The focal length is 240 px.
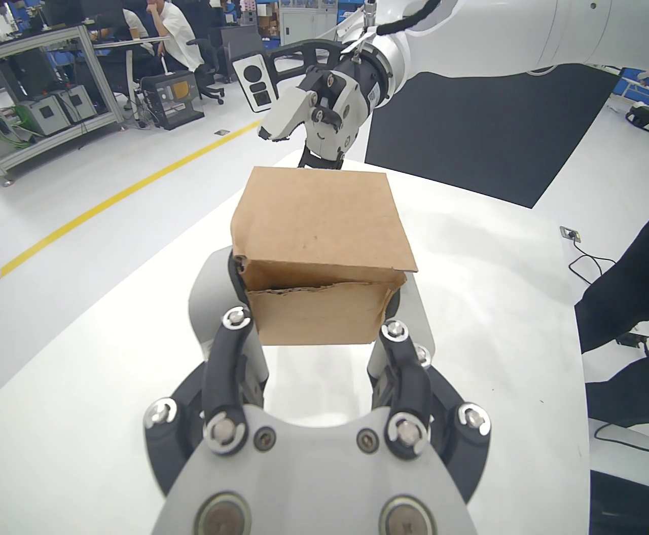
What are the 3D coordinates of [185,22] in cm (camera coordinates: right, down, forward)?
(-132.8, -251.5, 222.7)

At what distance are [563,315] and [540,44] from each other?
1.066 feet

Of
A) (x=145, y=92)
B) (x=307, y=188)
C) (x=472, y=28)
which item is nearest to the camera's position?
(x=307, y=188)

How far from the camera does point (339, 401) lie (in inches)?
9.60

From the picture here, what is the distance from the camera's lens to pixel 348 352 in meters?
0.28

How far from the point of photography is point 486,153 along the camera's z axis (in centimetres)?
88.2

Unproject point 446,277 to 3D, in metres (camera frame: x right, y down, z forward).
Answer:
(0.191, 0.010, 0.354)

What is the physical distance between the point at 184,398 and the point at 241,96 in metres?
4.06

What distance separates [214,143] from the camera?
7.163ft

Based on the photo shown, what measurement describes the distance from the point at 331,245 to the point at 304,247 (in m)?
0.01

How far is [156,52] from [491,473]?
3626mm

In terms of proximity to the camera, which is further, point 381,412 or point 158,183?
point 158,183

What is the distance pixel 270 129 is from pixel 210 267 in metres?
0.12

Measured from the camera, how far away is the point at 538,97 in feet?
2.31

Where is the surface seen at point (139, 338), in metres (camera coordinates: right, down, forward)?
(-0.218, 0.083, 0.288)

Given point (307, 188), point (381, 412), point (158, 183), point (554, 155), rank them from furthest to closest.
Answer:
1. point (158, 183)
2. point (554, 155)
3. point (307, 188)
4. point (381, 412)

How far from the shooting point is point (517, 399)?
243mm

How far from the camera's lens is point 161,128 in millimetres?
2432

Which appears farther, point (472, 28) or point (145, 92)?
point (145, 92)

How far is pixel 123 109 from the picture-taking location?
247.6 centimetres

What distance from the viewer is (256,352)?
0.09m

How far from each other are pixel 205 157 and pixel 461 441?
2.40m

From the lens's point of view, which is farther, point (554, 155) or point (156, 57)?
point (156, 57)
